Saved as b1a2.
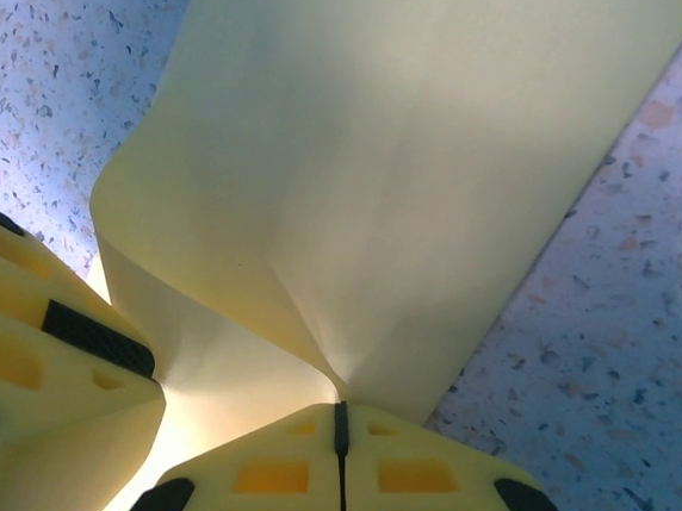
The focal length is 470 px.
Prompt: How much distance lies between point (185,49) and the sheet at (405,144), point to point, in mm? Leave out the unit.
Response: 61

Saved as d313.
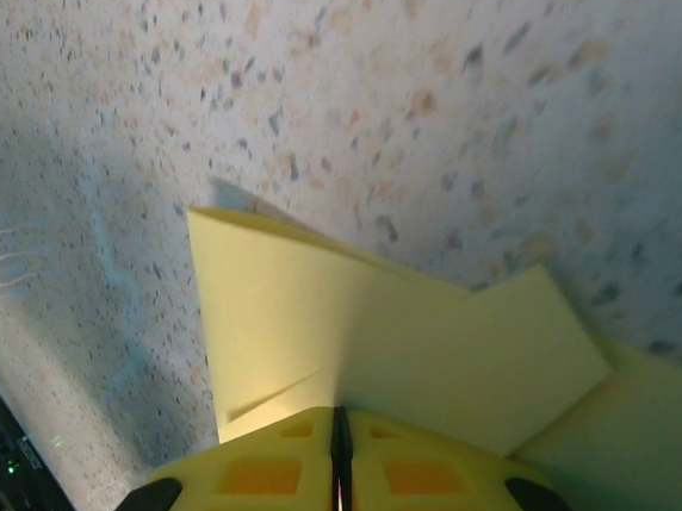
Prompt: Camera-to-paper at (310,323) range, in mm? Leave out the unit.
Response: 90

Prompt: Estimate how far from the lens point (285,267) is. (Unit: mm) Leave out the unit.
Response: 90

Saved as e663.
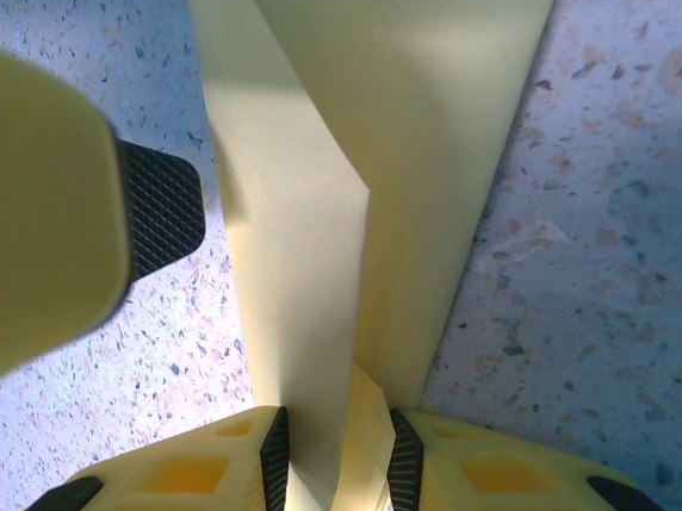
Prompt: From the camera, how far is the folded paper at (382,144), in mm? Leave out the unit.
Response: 83

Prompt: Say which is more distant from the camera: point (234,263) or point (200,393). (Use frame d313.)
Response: point (200,393)

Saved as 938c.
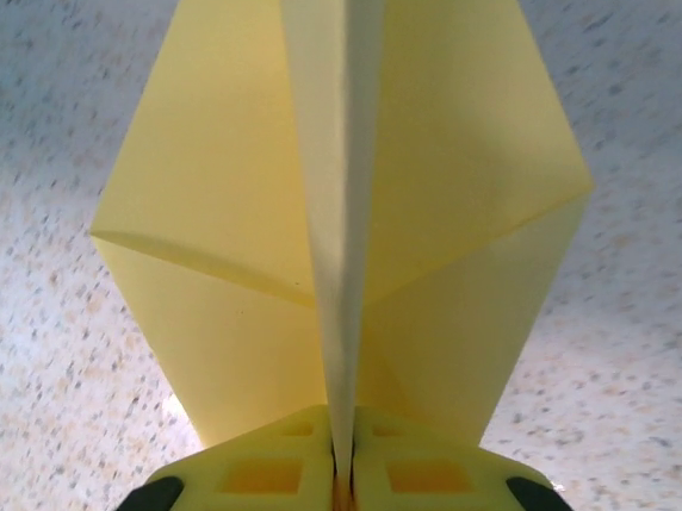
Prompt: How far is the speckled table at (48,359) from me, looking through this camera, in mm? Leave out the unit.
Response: 185

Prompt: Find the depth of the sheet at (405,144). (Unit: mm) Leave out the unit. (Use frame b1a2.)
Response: 90

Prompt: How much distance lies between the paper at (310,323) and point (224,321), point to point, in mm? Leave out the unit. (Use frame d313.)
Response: 28

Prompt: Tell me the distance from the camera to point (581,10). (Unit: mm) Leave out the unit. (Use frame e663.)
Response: 67

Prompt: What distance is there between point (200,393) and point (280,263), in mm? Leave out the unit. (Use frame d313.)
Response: 67

